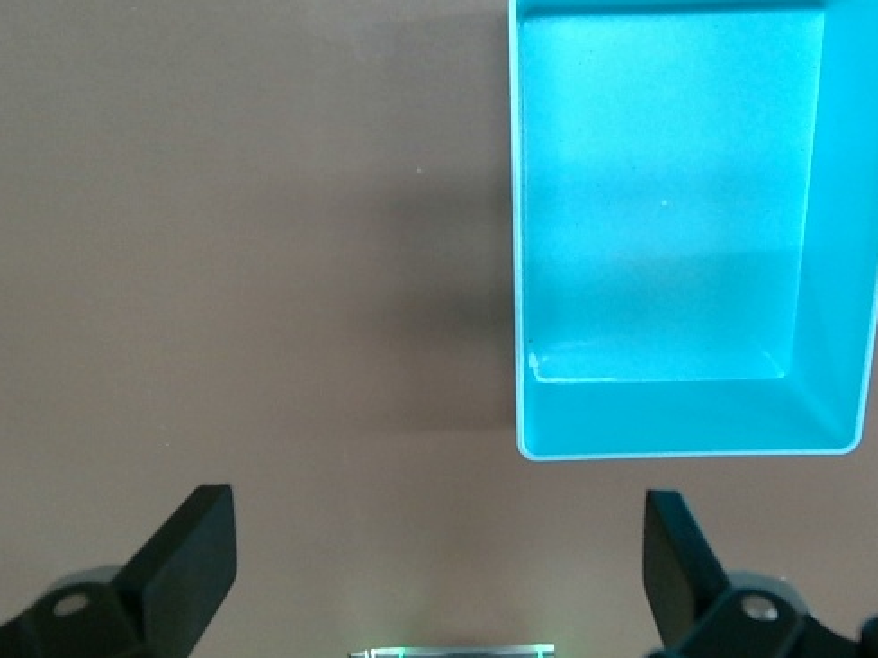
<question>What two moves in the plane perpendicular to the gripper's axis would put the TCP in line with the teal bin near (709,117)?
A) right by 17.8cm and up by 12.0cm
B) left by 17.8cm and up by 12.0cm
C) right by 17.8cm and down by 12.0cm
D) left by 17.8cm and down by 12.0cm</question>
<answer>A</answer>
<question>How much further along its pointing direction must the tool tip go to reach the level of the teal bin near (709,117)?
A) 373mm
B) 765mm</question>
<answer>A</answer>
